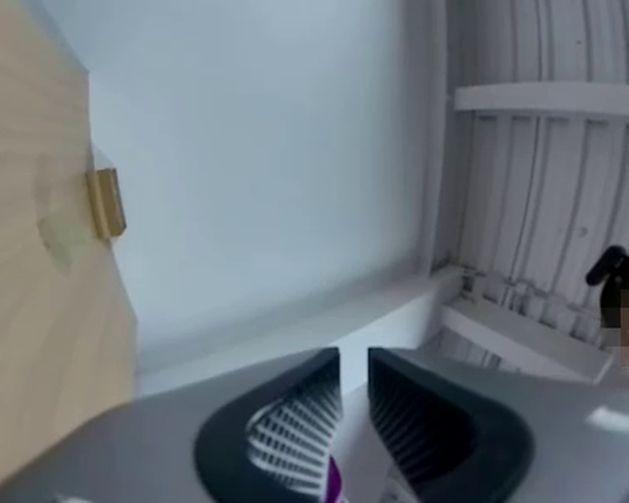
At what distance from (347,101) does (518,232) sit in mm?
1355

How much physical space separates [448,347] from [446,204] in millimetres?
1384

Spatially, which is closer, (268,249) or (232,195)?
(232,195)

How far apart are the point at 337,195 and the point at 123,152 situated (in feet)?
3.05

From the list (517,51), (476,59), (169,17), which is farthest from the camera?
(476,59)

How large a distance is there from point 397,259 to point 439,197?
0.49 meters

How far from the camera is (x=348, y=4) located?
864 mm

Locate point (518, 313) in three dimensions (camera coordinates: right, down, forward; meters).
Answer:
(1.432, 0.484, 1.460)

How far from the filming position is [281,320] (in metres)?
1.33

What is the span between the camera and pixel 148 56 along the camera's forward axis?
0.66 m

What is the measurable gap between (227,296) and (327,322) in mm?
545

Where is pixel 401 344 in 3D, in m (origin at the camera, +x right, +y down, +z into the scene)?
(0.555, 0.619, 1.568)

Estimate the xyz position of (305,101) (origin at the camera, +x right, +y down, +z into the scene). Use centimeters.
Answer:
(-5.2, -64.5, 98.4)

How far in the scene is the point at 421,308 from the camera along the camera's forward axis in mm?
1565

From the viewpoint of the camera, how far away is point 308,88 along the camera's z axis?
3.168 ft

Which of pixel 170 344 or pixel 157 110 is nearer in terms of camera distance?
pixel 157 110

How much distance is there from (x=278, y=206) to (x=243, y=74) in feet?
1.85

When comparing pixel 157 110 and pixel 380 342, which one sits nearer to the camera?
pixel 157 110

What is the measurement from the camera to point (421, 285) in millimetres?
1630

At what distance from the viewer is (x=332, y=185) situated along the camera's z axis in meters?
1.20

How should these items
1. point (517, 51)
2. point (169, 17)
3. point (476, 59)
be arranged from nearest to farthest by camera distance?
point (169, 17)
point (517, 51)
point (476, 59)

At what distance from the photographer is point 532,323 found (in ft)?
4.44

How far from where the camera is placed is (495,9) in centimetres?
92.6
